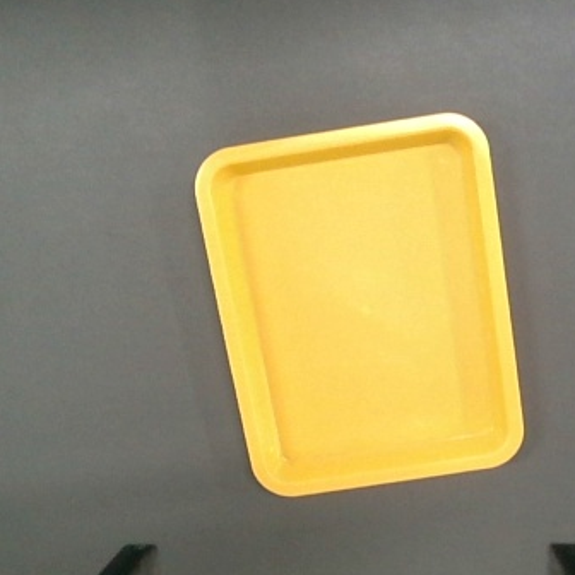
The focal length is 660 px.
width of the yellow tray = 264 millimetres.
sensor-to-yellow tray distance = 628 millimetres.
